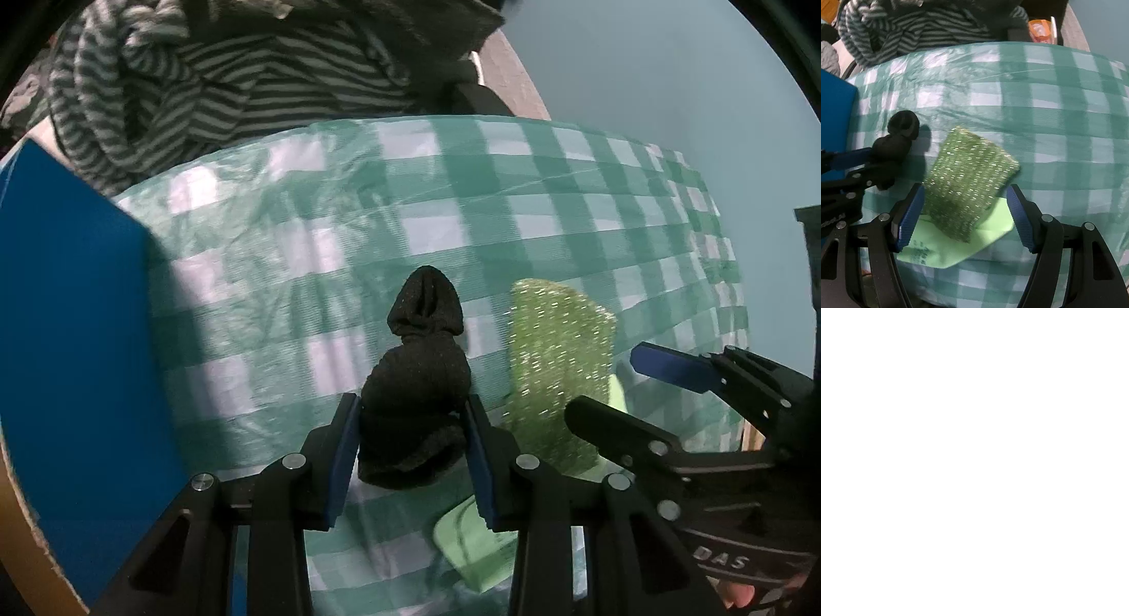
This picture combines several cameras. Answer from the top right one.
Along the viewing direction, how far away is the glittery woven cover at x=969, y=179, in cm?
Looks like 14.7 cm.
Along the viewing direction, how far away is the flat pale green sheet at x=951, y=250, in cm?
Looks like 15.4 cm.
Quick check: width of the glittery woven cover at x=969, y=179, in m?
roughly 0.077 m
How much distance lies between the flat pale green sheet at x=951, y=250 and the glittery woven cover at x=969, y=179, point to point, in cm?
About 9.2 cm.
